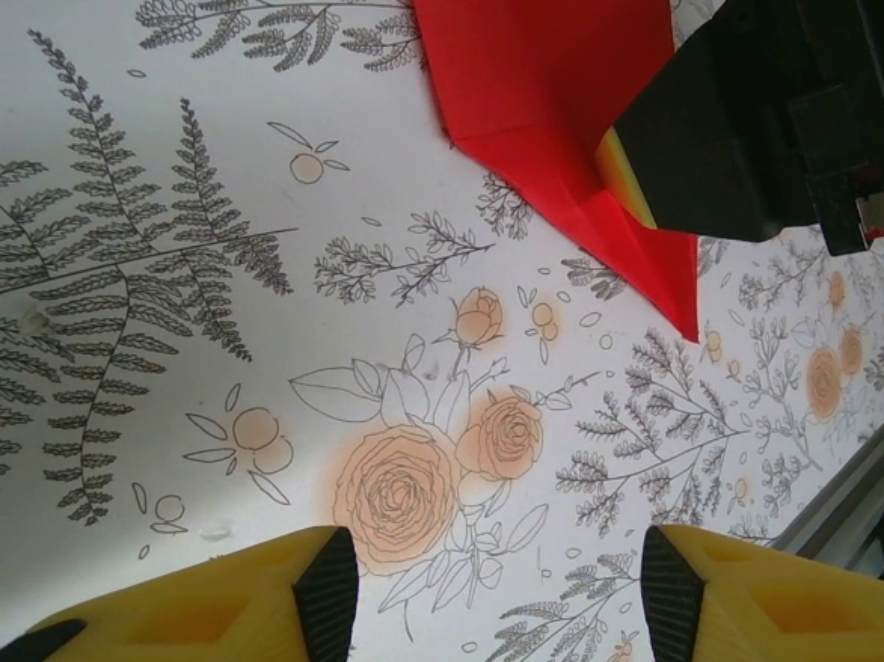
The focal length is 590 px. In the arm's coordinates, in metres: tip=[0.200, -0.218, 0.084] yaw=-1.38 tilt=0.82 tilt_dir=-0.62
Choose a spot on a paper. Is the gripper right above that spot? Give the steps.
Paper: pixel (543, 80)
Spot straight below the gripper: (326, 491)
Error right in the picture ≈ 0.071 m
Error up in the picture ≈ 0.128 m
Picture right, in the arm's axes = (cos(yaw), sin(yaw)) = (cos(-1.38), sin(-1.38)) = (0.190, -0.982)
Picture up, in the arm's axes = (-sin(yaw), cos(yaw)) = (0.982, 0.190)
Move = error right * picture right + error up * picture up = 0.071 * (0.190, -0.982) + 0.128 * (0.982, 0.190) = (0.139, -0.045) m
New position = tip + move = (0.200, -0.218) + (0.139, -0.045) = (0.339, -0.263) m
Distance to move = sqrt(0.139^2 + (-0.045)^2) = 0.146 m
Lined up (within 0.02 m)? 0.146 >= 0.02, so no
